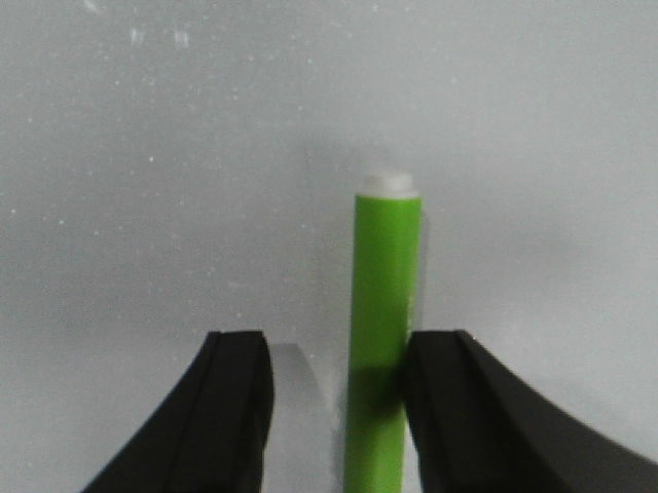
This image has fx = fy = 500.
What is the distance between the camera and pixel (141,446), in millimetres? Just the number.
76

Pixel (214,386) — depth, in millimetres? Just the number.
90

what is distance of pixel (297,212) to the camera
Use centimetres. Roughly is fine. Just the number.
13

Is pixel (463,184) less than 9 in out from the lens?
Yes

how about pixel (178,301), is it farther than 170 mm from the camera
No

